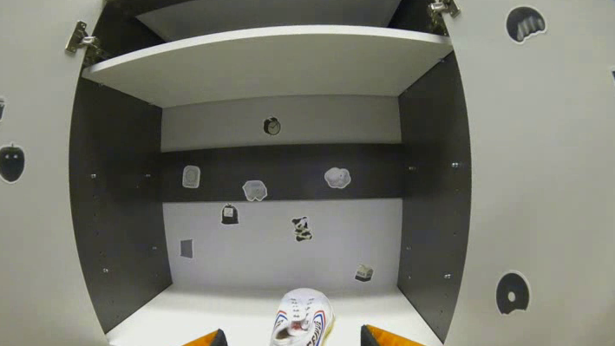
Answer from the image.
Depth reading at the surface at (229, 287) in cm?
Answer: 48.2
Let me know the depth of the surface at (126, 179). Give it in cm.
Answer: 37.0
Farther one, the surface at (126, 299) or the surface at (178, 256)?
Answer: surface at (178, 256)
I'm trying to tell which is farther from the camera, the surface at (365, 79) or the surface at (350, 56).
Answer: surface at (365, 79)
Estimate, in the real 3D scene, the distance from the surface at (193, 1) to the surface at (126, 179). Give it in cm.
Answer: 35.0
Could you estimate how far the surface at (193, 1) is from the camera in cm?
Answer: 34.1
